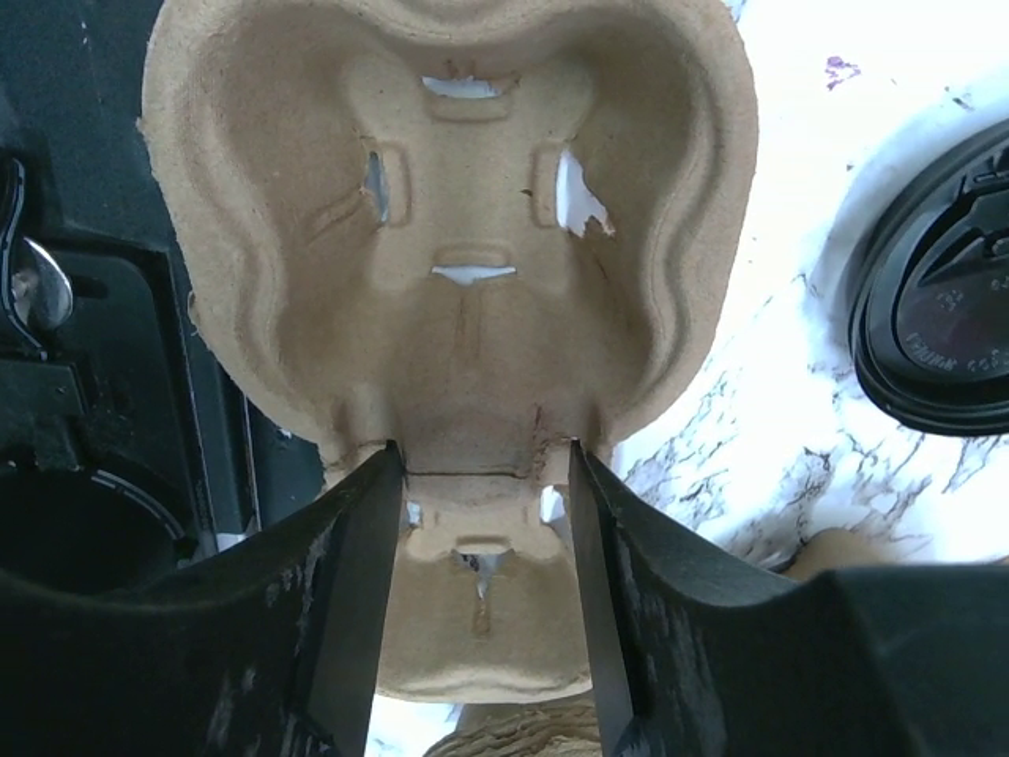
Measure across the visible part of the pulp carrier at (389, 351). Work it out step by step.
Physical size: about 9.2 cm
Edge pixels: (212, 351), (707, 351)
Size in pixels = 707 - 212 = 495 px
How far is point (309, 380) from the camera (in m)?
0.126
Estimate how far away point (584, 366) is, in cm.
13.4
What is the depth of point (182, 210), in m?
0.099
